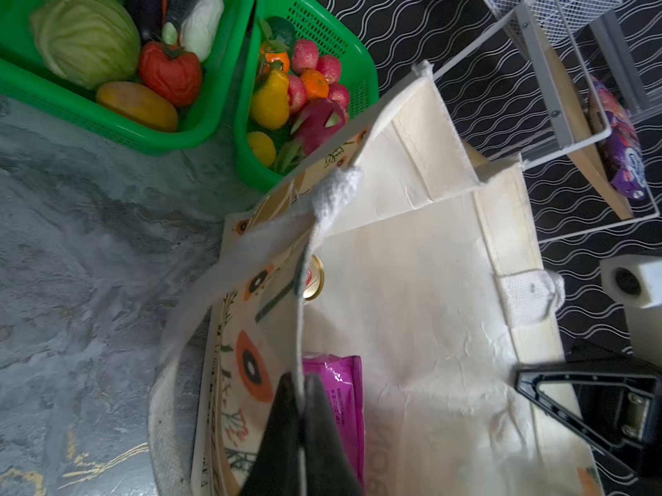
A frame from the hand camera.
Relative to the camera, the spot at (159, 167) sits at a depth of 13.4in.
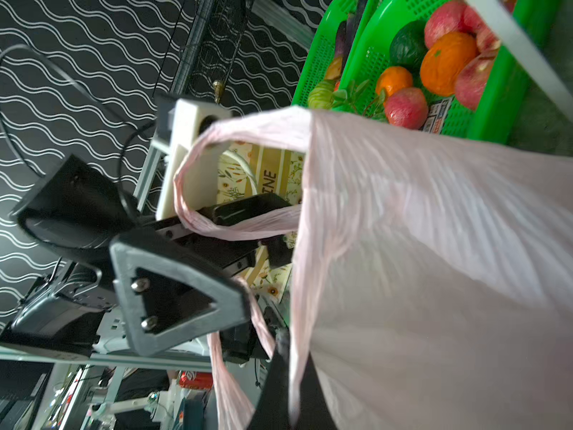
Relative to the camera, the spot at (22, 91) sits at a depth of 21.2in.
